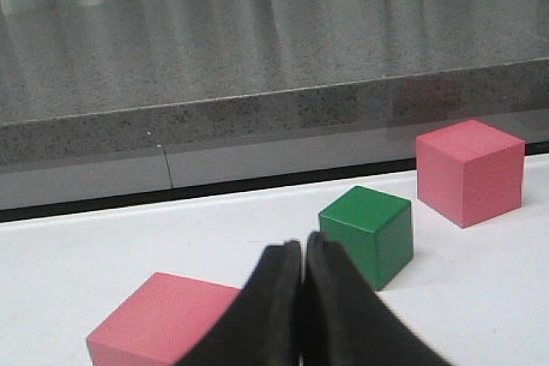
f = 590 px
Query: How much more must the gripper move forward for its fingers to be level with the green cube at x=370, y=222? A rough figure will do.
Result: Still 0.26 metres.
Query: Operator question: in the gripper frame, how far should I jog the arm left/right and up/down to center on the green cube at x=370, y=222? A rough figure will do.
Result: It's 0.05 metres right and 0.12 metres down.
